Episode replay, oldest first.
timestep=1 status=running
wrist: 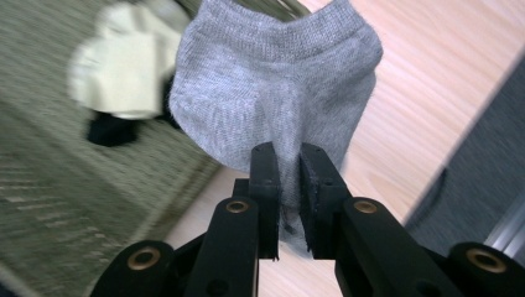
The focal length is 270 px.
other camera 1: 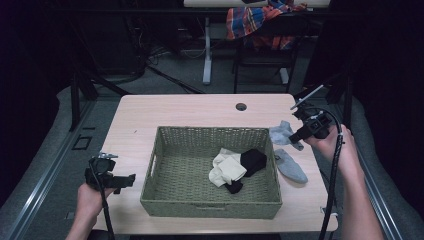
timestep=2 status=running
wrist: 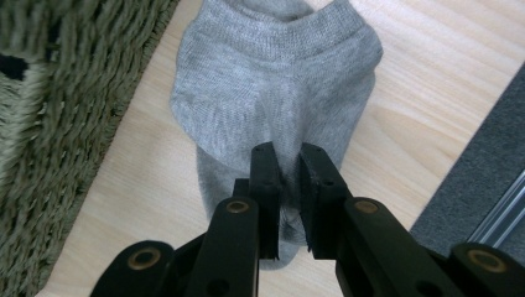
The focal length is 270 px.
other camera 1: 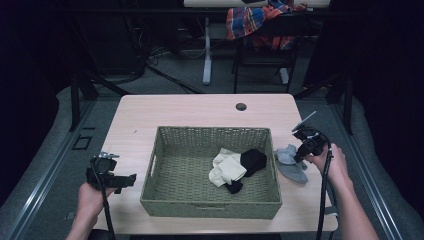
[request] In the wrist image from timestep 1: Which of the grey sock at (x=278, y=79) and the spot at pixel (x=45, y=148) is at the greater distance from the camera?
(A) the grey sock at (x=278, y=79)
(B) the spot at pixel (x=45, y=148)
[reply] B
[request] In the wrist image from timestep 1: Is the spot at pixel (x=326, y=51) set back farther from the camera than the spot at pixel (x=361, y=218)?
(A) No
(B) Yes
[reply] B
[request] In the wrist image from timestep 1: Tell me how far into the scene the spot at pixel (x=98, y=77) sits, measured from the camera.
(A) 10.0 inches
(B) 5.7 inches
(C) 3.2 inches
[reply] A
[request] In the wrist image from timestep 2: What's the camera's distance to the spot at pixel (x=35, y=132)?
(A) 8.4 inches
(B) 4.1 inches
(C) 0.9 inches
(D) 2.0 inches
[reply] B
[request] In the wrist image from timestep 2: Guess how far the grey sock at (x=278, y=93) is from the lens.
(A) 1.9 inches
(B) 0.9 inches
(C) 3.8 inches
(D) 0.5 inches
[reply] C
